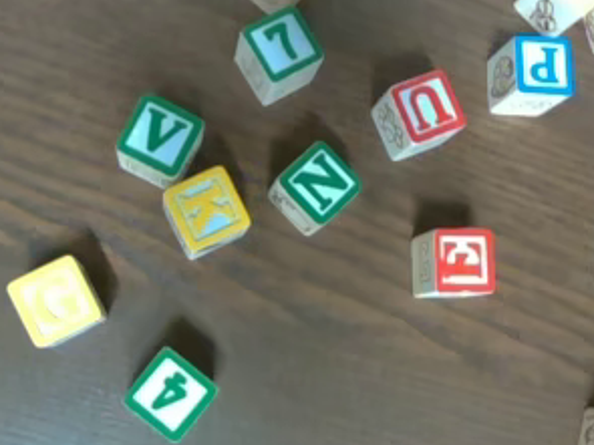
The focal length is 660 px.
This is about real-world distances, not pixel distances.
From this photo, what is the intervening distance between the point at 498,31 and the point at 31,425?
0.312m

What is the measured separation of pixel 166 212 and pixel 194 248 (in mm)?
27

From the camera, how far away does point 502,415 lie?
328mm

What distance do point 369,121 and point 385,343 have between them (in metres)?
0.113

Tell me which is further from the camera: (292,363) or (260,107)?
(260,107)

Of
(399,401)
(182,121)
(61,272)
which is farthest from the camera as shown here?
(399,401)

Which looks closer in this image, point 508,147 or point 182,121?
point 182,121

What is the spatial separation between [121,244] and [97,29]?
108 millimetres

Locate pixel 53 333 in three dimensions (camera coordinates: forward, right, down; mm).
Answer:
(266, -102, 46)

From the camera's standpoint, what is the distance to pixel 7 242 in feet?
0.976

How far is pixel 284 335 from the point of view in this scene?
31.4cm

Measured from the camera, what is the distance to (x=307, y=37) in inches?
12.26

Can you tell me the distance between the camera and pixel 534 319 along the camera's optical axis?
34.1 cm

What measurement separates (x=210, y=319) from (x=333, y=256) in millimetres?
68

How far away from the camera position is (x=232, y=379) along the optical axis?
0.306 metres

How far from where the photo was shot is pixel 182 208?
0.286 meters

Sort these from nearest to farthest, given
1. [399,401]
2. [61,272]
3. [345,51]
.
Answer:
1. [61,272]
2. [399,401]
3. [345,51]

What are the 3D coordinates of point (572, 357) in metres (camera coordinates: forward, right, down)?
(0.341, 0.142, 0.070)

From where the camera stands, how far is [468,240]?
30.8 centimetres

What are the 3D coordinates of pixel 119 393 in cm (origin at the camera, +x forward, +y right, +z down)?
(29.5, -8.2, 7.9)

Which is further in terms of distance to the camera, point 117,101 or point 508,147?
point 508,147

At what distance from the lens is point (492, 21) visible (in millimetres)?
367

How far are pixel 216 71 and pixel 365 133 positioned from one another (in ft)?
0.268
